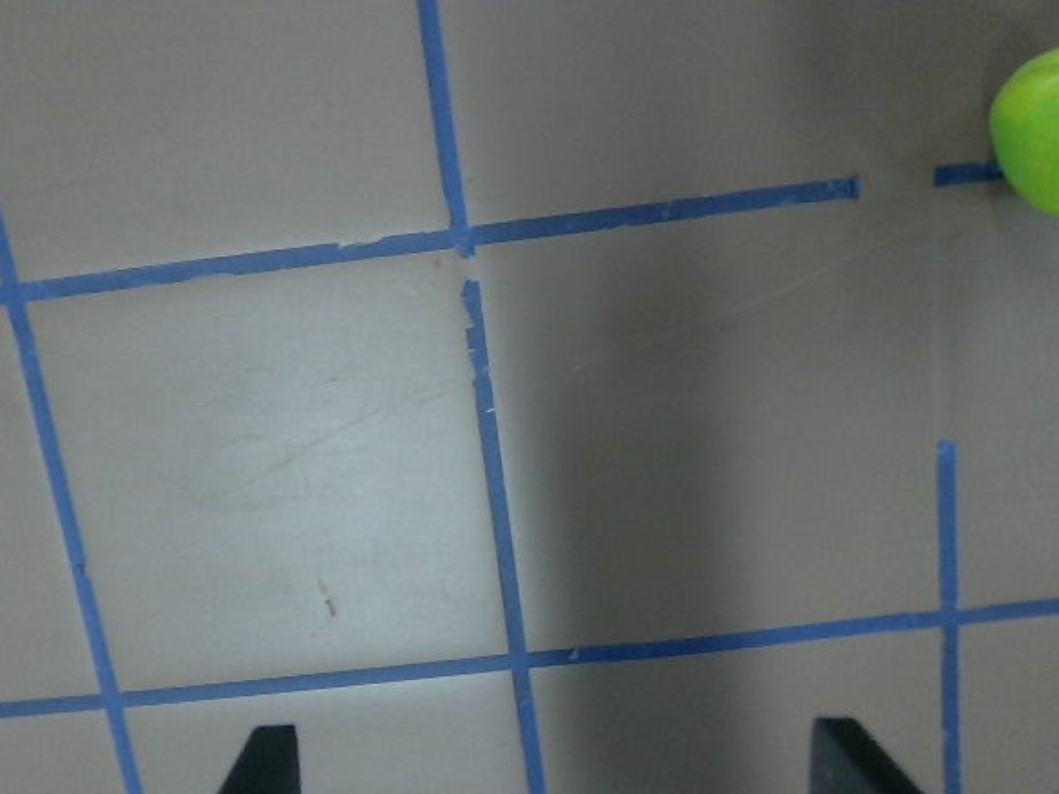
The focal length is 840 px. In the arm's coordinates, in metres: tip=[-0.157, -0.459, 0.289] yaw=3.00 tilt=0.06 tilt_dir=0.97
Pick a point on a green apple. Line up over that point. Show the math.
Green apple: at (1025, 113)
Spot straight below the gripper: (526, 451)
Error right in the image ≈ 0.219 m
Error up in the image ≈ 0.157 m
Image right, in the arm's axes = (cos(yaw), sin(yaw)) = (cos(3.00), sin(3.00)) = (-0.990, 0.141)
Image up, in the arm's axes = (-sin(yaw), cos(yaw)) = (-0.141, -0.990)
Move = error right · image right + error up · image up = 0.219 · (-0.990, 0.141) + 0.157 · (-0.141, -0.990) = (-0.239, -0.125) m
Goal = tip + move = (-0.157, -0.459) + (-0.239, -0.125) = (-0.396, -0.584) m
Length of the move = √((-0.239)² + (-0.125)²) = 0.270 m
Lined up before moving (within 0.02 m)? 0.270 ≥ 0.02, so no
